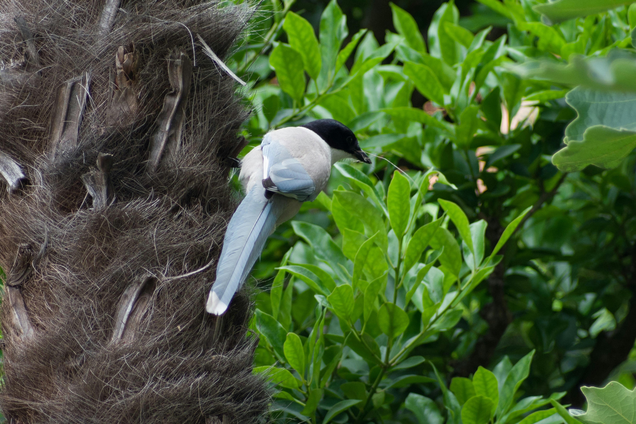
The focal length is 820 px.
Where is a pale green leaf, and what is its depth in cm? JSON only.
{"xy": [303, 42], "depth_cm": 125.7}
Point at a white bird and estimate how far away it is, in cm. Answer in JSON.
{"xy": [278, 194], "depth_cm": 100.6}
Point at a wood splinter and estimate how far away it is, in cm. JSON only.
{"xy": [171, 111], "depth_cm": 93.6}
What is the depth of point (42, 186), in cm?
90.6
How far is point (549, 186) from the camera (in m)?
1.470
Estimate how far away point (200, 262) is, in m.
0.927
